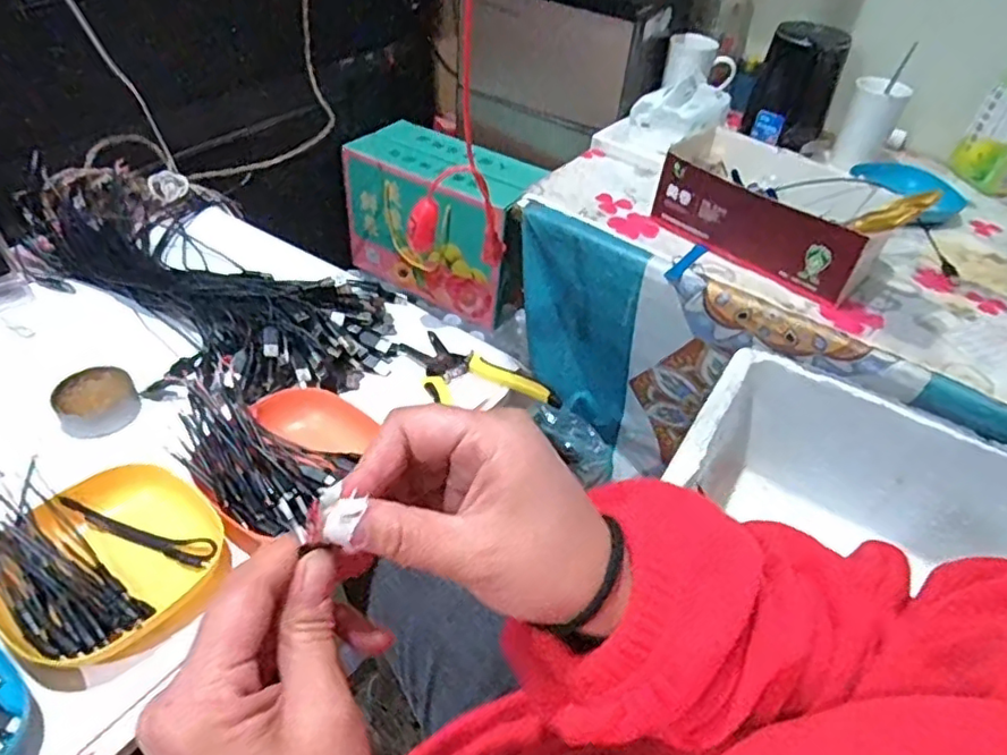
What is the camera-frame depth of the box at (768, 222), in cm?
80.7
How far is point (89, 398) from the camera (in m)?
0.577
